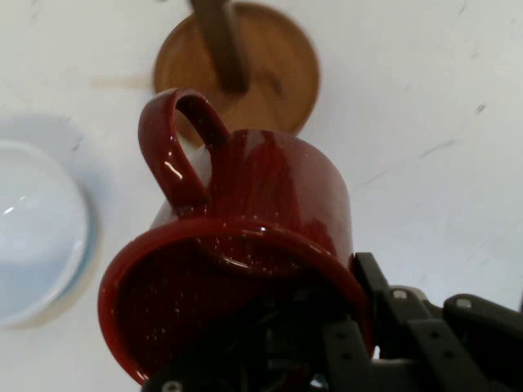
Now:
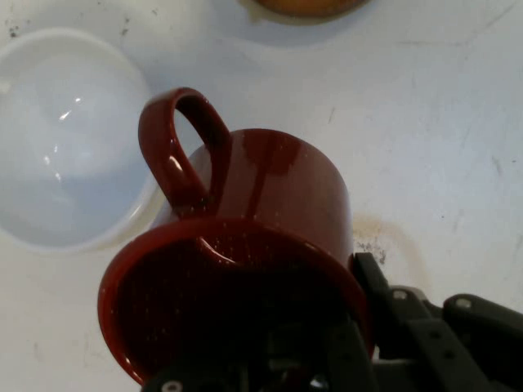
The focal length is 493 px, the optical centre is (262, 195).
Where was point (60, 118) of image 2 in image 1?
[4, 213]
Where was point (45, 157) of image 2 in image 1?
out of view
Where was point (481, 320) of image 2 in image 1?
on the gripper
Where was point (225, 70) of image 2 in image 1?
[154, 188]
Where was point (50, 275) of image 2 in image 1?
out of view
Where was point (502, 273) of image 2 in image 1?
out of view
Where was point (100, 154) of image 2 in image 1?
[33, 247]
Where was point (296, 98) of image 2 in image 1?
hidden
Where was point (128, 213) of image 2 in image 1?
[38, 301]
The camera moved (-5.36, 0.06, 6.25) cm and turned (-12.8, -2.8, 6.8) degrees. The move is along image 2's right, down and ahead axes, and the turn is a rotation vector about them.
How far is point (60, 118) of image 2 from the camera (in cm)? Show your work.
Same point in image 1: (4, 213)
Lens distortion: small
With the camera's turn undone = (4, 213) rotated by (12.8, 2.8, -6.8) degrees = (29, 132)
Parallax in x = 29 - 60 = -31 px
Pixels from centre = 29 - 262 = -233 px
Depth = (focal length * move right - pixels from centre * move ahead) / parallax = (493 * (-5.36) - (-233) * 6.25) / (-31) = (-2642.48 - (-1456.25)) / (-31) = -1186.23 / (-31) = 38.3 cm
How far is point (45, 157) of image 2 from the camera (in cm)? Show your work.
Same point in image 1: out of view, so can't triangulate
Depth ≈ 38.7 cm
